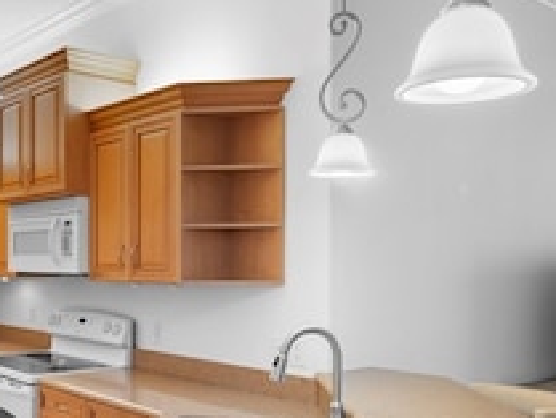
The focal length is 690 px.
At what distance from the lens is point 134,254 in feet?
10.5

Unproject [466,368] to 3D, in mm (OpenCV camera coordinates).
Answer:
(900, 828, 3823)

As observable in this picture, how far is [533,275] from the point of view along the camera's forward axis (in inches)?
174

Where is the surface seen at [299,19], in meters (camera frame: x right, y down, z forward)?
(0.05, -0.79, 3.14)

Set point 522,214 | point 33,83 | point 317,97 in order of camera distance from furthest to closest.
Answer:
point 522,214 → point 33,83 → point 317,97

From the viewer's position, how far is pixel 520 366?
4274 mm

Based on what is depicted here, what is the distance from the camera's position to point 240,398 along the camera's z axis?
2.95m

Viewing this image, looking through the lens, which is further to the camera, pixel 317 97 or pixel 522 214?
pixel 522 214

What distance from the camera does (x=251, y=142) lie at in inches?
128

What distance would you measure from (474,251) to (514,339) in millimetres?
665

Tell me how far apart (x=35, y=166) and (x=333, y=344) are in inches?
88.3

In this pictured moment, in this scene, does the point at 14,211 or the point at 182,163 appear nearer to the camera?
the point at 182,163

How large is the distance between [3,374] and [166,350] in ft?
2.88

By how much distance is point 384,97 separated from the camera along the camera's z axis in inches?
133

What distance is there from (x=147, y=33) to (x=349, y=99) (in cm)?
124

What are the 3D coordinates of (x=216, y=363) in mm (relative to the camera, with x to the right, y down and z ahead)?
(-302, 734, 3256)

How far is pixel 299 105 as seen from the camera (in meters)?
3.13

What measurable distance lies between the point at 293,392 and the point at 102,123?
1.61 meters

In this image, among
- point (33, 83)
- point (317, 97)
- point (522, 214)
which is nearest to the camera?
point (317, 97)

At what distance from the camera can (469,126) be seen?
390 centimetres

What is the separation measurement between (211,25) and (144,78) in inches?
20.1

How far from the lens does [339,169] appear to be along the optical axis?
8.19 ft

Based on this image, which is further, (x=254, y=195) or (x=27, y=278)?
(x=27, y=278)
